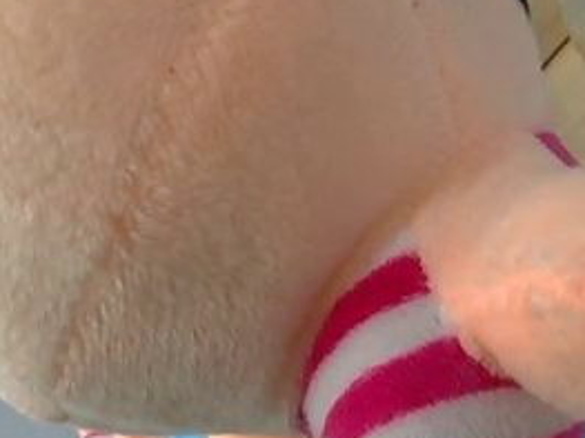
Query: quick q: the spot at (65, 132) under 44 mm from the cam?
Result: Nope.
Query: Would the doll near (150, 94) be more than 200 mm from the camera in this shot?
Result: Nope.
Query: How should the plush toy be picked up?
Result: Grip it gently around a soft, thick part so the fabric isn't pulled or torn.
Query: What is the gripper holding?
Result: No gripper is visible, so it can't be told.
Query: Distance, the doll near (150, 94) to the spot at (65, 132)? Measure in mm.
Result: 9 mm.
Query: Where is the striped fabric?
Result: The striped fabric is next to the large peach-coloured plush part, below the smaller peach part on the right.
